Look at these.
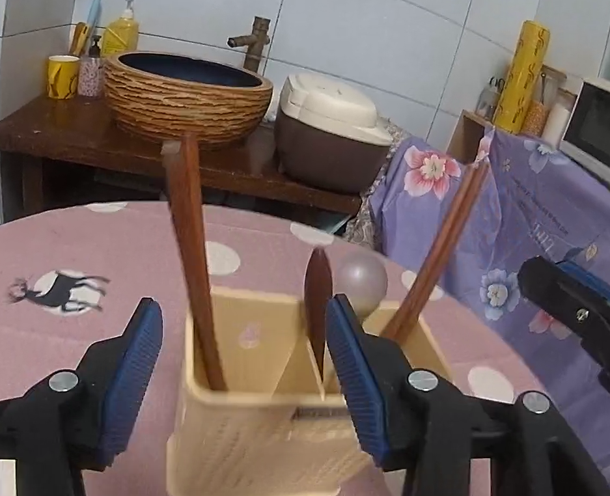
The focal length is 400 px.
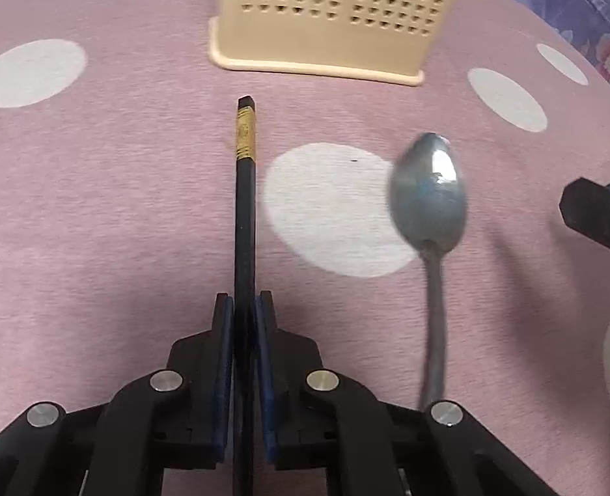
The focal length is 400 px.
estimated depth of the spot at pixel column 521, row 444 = 13 centimetres.
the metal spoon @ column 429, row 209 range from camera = 16 centimetres.
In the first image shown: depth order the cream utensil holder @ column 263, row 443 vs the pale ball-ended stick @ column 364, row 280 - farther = The pale ball-ended stick.
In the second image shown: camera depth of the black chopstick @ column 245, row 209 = 15 centimetres.
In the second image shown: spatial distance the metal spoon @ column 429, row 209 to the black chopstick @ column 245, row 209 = 7 centimetres.
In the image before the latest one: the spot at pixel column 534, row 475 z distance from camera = 6 centimetres.
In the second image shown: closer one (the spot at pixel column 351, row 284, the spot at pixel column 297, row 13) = The spot at pixel column 351, row 284.
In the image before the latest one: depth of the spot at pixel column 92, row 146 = 66 centimetres.
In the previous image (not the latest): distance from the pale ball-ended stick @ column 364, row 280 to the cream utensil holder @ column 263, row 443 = 11 centimetres.
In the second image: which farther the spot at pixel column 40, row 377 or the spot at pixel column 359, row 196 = The spot at pixel column 359, row 196.
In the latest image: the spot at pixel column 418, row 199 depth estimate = 16 centimetres.
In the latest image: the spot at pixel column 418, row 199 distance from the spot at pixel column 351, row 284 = 5 centimetres.
